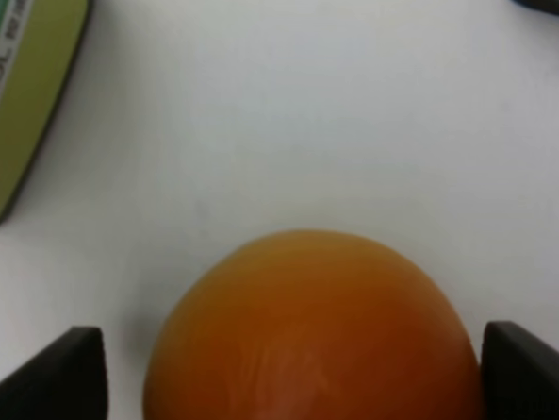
| gripper aim correction toward the orange at pixel (314, 338) | right by 0.2 cm, up by 2.0 cm |
| the orange at pixel (314, 338) camera depth | 9.2 cm |
